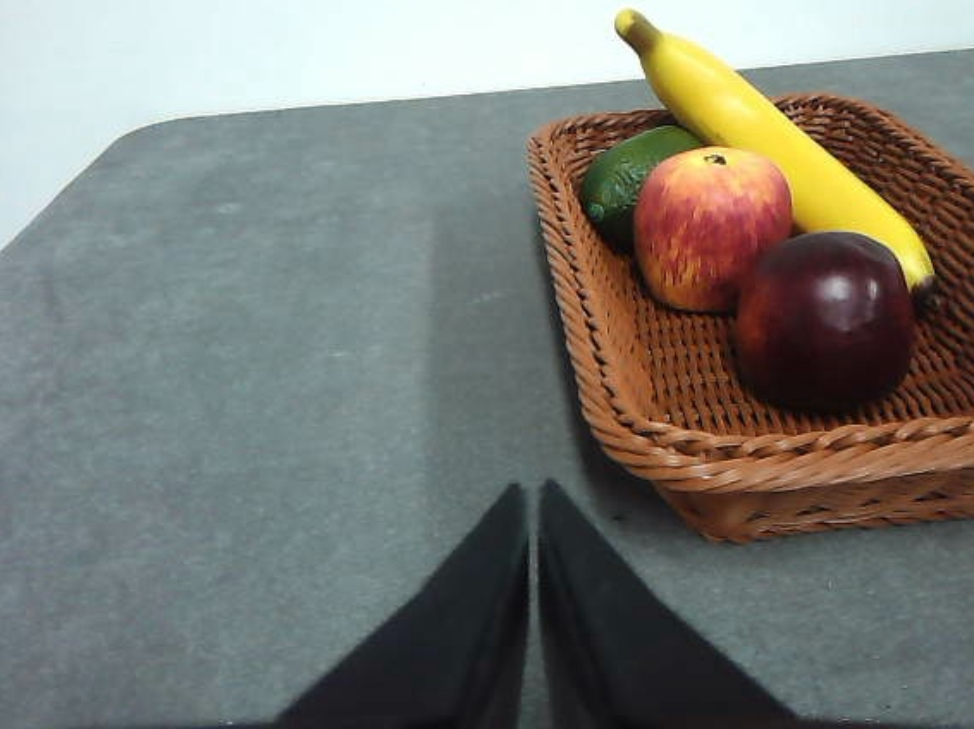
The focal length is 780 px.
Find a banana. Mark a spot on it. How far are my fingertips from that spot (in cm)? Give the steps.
Where the fingertips would meet: at (540, 505), depth ≈ 12.3 cm
Banana: at (771, 141), depth ≈ 38.9 cm
Forward = object depth - fingertip depth = 38.9 - 12.3 = 26.6 cm
Right of the fingertips ≈ 11.7 cm
Down from the fingertips ≈ -11.7 cm
Straight-line distance = sqrt(forward^2 + right^2 + down^2) = sqrt(26.6^2 + 11.7^2 + (-11.7)^2) = 31.3 cm
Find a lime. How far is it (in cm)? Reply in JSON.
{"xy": [634, 177], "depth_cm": 38.5}
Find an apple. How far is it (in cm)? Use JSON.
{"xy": [711, 224], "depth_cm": 32.3}
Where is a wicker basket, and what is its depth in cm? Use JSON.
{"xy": [797, 461], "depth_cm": 20.8}
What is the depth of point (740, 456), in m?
0.210
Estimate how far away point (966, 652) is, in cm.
22.5
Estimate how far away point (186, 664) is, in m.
0.235
